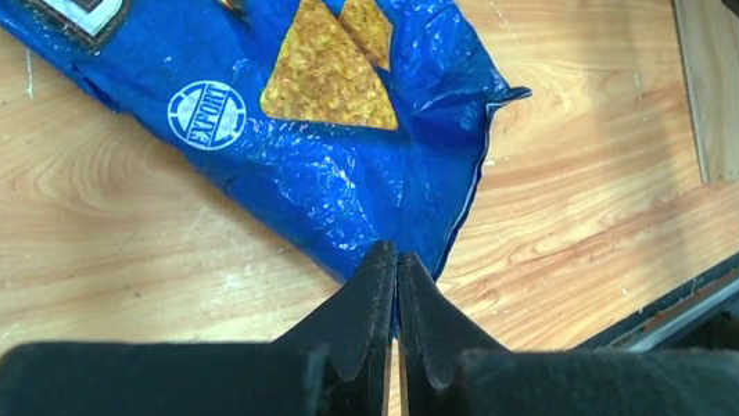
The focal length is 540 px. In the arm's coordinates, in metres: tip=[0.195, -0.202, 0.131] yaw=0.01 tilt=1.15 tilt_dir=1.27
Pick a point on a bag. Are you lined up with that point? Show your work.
Bag: pixel (239, 2)
Going straight down, the gripper lands at: (244, 269)
Offset right in the image ≈ -0.022 m
Offset up in the image ≈ 0.112 m
Image right, in the arm's axes = (cos(yaw), sin(yaw)) = (cos(0.01), sin(0.01)) = (1.000, 0.010)
Image up, in the arm's axes = (-sin(yaw), cos(yaw)) = (-0.010, 1.000)
Move = offset right · image right + offset up · image up = -0.022 · (1.000, 0.010) + 0.112 · (-0.010, 1.000) = (-0.023, 0.112) m
Goal = tip + move = (0.195, -0.202) + (-0.023, 0.112) = (0.172, -0.090) m
Distance to move = √((-0.023)² + 0.112²) = 0.114 m
Lined up (within 0.02 m)? 0.114 ≥ 0.02, so no
